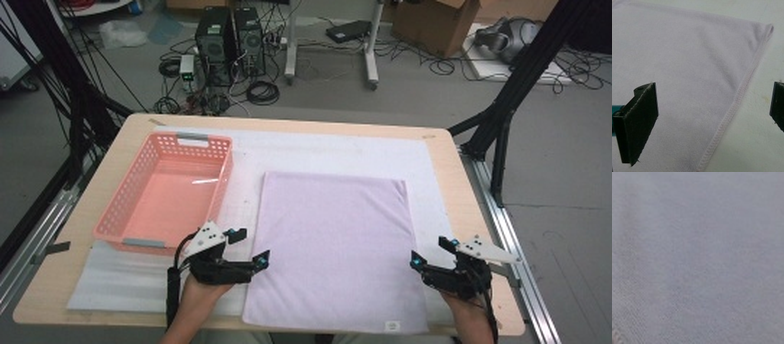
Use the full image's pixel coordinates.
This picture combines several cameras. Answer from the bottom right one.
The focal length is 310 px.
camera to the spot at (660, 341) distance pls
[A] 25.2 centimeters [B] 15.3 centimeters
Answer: [B]
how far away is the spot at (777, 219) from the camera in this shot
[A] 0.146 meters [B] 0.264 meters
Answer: [B]
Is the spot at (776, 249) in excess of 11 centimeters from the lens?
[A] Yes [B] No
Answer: [A]
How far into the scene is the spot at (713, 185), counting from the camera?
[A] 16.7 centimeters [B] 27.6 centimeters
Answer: [B]
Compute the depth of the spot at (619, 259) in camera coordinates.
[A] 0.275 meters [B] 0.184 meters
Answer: [B]
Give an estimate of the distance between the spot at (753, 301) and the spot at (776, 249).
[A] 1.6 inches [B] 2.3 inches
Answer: [B]
